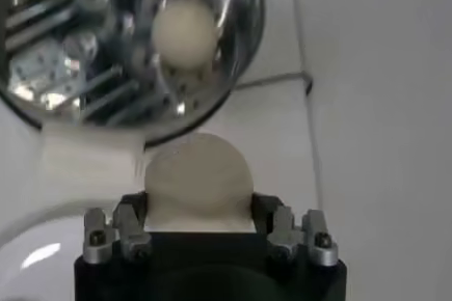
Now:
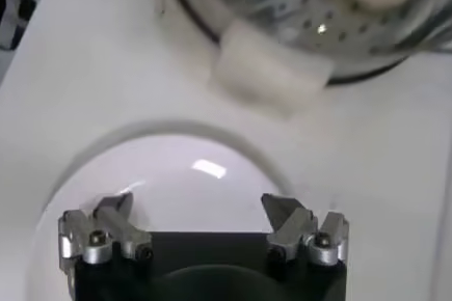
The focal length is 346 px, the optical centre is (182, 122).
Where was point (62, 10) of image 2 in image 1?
out of view
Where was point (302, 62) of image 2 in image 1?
[117, 138]
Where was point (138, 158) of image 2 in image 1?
[28, 253]
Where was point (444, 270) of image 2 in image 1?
hidden
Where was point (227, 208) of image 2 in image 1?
hidden
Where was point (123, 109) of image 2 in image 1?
[5, 209]
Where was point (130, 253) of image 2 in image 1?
on the gripper
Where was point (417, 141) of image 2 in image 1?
[284, 158]
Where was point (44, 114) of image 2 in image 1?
out of view
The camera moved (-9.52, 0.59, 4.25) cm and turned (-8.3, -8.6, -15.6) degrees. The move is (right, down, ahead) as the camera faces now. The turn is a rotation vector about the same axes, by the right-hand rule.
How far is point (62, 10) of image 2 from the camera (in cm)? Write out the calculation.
In image 1: out of view, so can't triangulate
Depth by eye: about 44.4 cm
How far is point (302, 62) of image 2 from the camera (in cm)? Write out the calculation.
In image 1: (117, 138)
Lens distortion: small
With the camera's turn undone = (117, 138) rotated by (8.3, 8.6, 15.6) degrees = (174, 77)
Parallax in x = 174 - 302 = -128 px
Pixels from centre = 174 - 182 = -8 px
Depth = (focal length * move right - pixels from centre * move ahead) / parallax = (346 * (-9.52) - (-8) * 4.25) / (-128) = (-3293.92 - (-34)) / (-128) = -3259.92 / (-128) = 25.5 cm
